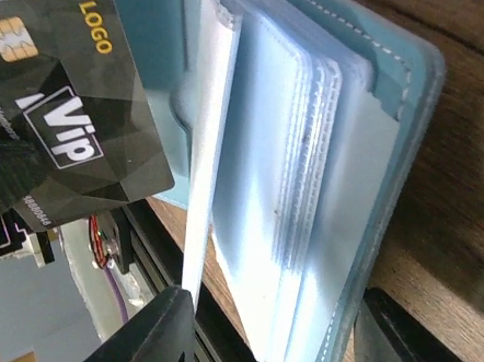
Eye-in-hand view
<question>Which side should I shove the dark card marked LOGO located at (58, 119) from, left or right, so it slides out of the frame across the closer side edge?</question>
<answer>right</answer>
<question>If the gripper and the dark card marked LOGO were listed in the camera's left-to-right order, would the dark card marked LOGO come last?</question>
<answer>no</answer>
